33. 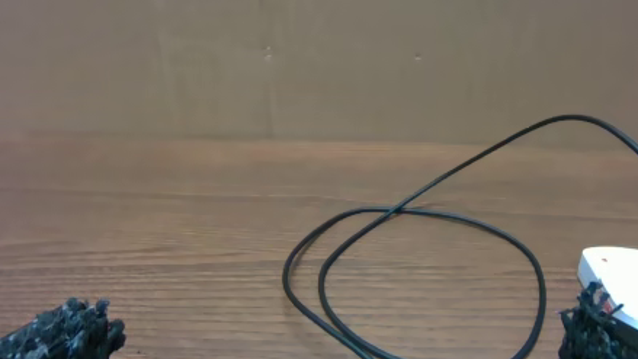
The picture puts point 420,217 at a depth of 468 mm.
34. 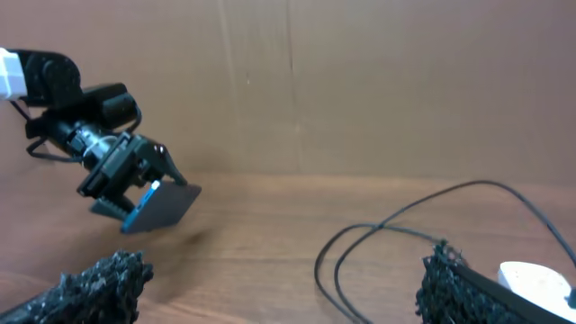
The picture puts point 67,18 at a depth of 695 mm.
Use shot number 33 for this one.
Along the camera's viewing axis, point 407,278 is 390 mm out.
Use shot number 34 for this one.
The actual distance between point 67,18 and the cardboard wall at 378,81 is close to 741 mm.
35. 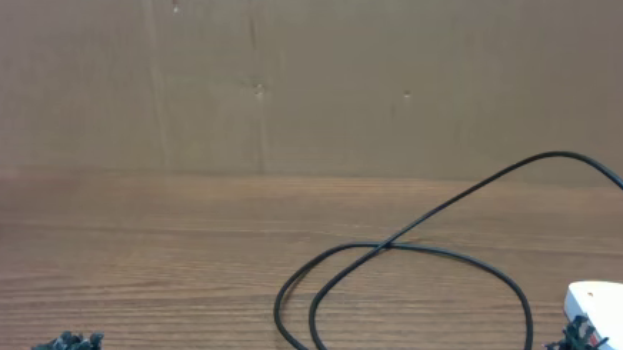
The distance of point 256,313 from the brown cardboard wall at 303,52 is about 341 mm.
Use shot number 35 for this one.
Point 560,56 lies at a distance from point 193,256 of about 476 mm.
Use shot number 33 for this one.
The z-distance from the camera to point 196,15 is 601 mm.
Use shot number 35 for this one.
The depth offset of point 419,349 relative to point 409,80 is -241 mm.
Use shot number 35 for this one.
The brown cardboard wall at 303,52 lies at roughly 592 mm from the camera.
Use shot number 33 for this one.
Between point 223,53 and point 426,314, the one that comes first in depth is point 426,314.
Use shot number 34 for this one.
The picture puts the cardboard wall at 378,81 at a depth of 564 mm.
